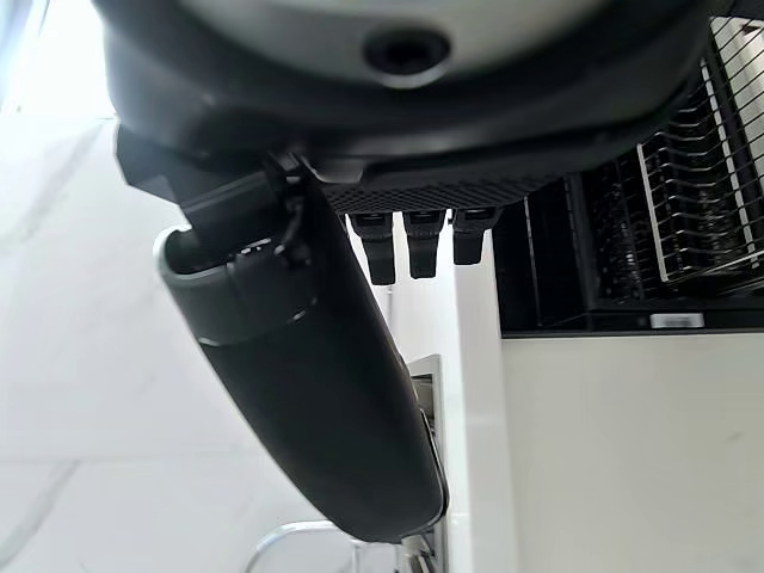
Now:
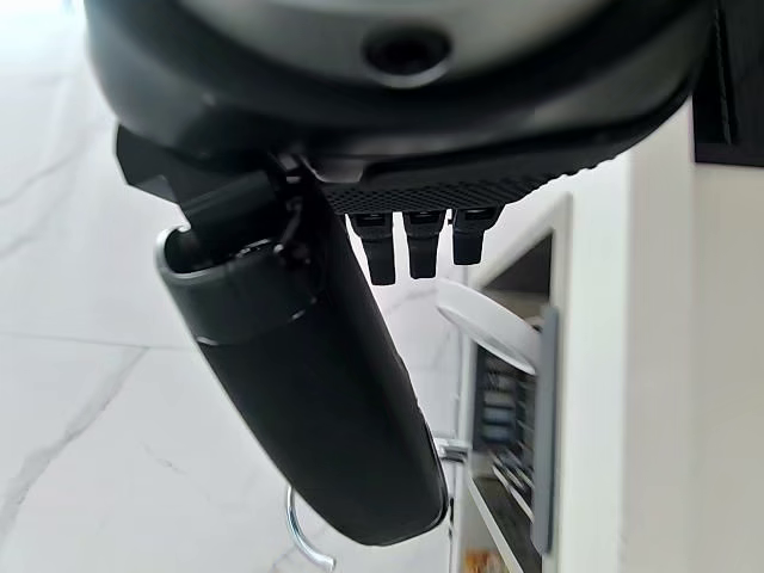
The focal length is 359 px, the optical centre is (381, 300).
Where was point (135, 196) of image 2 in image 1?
[64, 304]
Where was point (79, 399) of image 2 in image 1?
[10, 521]
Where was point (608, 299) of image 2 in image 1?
[456, 454]
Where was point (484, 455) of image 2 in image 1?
hidden
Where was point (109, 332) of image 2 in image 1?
[39, 447]
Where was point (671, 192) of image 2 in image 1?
[491, 372]
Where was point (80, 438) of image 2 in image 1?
[15, 562]
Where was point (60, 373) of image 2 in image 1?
out of view
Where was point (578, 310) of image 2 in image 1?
[441, 458]
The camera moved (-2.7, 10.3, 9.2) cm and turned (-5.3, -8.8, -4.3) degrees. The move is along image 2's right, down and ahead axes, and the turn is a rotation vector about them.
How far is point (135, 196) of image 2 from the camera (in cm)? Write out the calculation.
In image 1: (64, 304)
Lens distortion: small
Without the rotation = (64, 304) rotated by (5.3, 8.8, 4.3) degrees = (151, 253)
Shift in y = 253 - 196 = 57 px
Pixels from centre = 253 - 300 = -47 px
Depth = (focal length * move down - pixels from centre * move ahead) / shift = (359 * 10.3 - (-47) * 9.2) / 57 = (3697.7 - (-432.4)) / 57 = 4130.1 / 57 = 72.5 cm
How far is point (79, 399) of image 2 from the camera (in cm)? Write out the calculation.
In image 1: (10, 521)
Lens distortion: too large to triangulate
Depth by eye ≈ 66.6 cm
